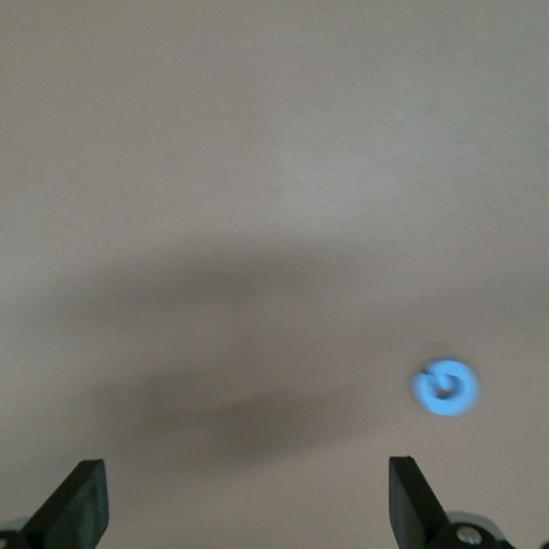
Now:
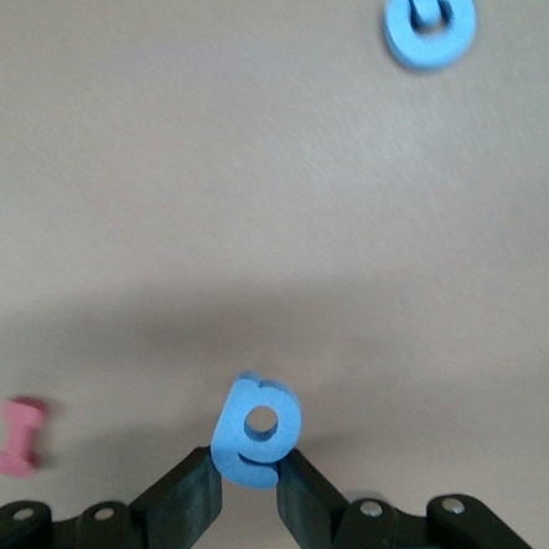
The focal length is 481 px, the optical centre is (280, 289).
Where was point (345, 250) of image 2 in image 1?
hidden
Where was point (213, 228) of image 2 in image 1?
[371, 536]
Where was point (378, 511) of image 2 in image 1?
on the gripper
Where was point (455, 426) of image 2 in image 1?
out of view
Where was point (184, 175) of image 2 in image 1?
[351, 509]
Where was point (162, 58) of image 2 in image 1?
[334, 449]
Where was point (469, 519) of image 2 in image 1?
on the gripper
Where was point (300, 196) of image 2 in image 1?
hidden
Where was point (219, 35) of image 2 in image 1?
[367, 431]
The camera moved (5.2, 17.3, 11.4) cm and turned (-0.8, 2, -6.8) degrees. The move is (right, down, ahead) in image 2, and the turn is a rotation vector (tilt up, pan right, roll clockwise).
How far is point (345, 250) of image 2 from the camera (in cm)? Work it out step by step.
Match in image 1: hidden, so can't triangulate
Depth by eye ≈ 17.9 cm
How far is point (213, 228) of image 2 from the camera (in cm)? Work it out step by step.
Match in image 1: (371, 536)
Lens distortion: small
With the camera's turn undone = (371, 536) rotated by (0.8, -2, 6.8) degrees = (324, 534)
Disparity in y = 534 − 228 = 306 px
Pixels from centre = 534 − 289 = 245 px
Depth = (focal length × move down − pixels from centre × move ahead) ÷ disparity = (481 × 17.3 − 245 × 11.4) ÷ 306 = (8321.3 − 2793) ÷ 306 = 5528.3 ÷ 306 = 18.1 cm
